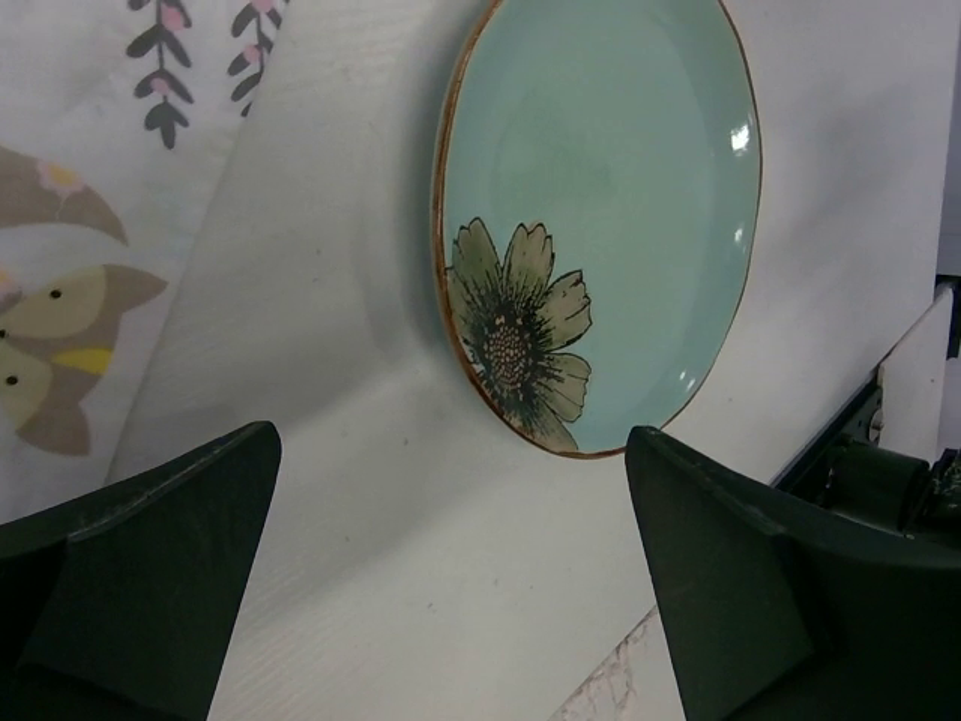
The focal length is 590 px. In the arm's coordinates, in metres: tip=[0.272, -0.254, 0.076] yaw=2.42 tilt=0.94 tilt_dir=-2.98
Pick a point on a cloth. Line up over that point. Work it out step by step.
Cloth: at (128, 96)
Going straight down, the gripper lands at: (344, 393)
Offset right in the image ≈ -0.055 m
Offset up in the image ≈ 0.082 m
Image right, in the arm's axes = (cos(yaw), sin(yaw)) = (cos(2.42), sin(2.42)) = (-0.751, 0.661)
Image up, in the arm's axes = (-sin(yaw), cos(yaw)) = (-0.661, -0.751)
Move = offset right × image right + offset up × image up = -0.055 × (-0.751, 0.661) + 0.082 × (-0.661, -0.751) = (-0.013, -0.098) m
New position = tip + move = (0.272, -0.254) + (-0.013, -0.098) = (0.259, -0.352) m
Length of the move = √((-0.013)² + (-0.098)²) = 0.099 m
Already lined up (within 0.02 m)? 0.099 ≥ 0.02, so no
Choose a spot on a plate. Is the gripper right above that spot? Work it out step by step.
Plate: at (598, 173)
Going straight down, the gripper lands at: (344, 393)
Offset right in the image ≈ 0.118 m
Offset up in the image ≈ 0.077 m
Image right, in the arm's axes = (cos(yaw), sin(yaw)) = (cos(2.42), sin(2.42)) = (-0.751, 0.661)
Image up, in the arm's axes = (-sin(yaw), cos(yaw)) = (-0.661, -0.751)
Move = offset right × image right + offset up × image up = 0.118 × (-0.751, 0.661) + 0.077 × (-0.661, -0.751) = (-0.140, 0.020) m
New position = tip + move = (0.272, -0.254) + (-0.140, 0.020) = (0.132, -0.234) m
Length of the move = √((-0.140)² + 0.020²) = 0.141 m
Lined up (within 0.02 m)? 0.141 ≥ 0.02, so no
